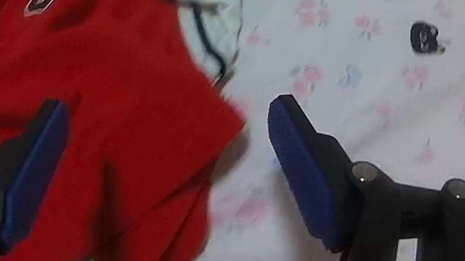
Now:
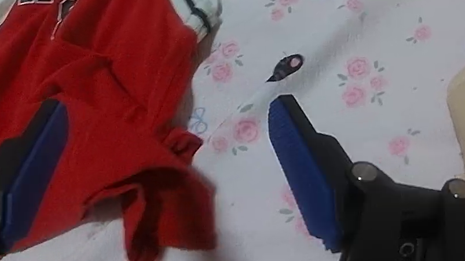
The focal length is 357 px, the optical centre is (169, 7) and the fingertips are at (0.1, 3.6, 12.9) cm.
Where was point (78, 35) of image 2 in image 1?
[61, 24]
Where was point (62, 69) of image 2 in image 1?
[36, 58]
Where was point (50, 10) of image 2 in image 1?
out of view
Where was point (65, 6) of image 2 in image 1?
out of view
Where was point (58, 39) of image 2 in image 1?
[36, 18]
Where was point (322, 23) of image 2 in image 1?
[344, 117]
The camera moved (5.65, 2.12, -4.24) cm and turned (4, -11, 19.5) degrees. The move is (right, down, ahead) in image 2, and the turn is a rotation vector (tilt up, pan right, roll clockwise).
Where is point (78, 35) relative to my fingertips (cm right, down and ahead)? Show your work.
In image 1: (61, 24)
Lens distortion: small
With the camera's turn undone = (61, 24) rotated by (-4, 11, -19.5) degrees = (146, 71)
Parallax in x = 146 - 78 = 68 px
Pixels from centre = 146 - 169 = -23 px
Depth = (focal length * move right - pixels from centre * move ahead) / parallax = (357 * 5.65 - (-23) * (-4.24)) / 68 = (2017.05 - 97.52) / 68 = 1919.53 / 68 = 28.2 cm
Right of the camera: about -7.4 cm
Down from the camera: about 2.3 cm
Offset = (right, down, depth) - fingertips = (-7.4, 2.3, 28.2) - (0.1, 3.6, 12.9) = (-7.5, -1.3, 15.3) cm
Would the fingertips close on that exact spot? no
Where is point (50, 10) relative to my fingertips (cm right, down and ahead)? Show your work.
In image 1: out of view, so can't triangulate
Depth: about 31.3 cm
Right of the camera: about -10.8 cm
Down from the camera: about 0.3 cm
Offset = (right, down, depth) - fingertips = (-10.8, 0.3, 31.3) - (0.1, 3.6, 12.9) = (-10.9, -3.3, 18.4) cm
Would the fingertips close on that exact spot? no
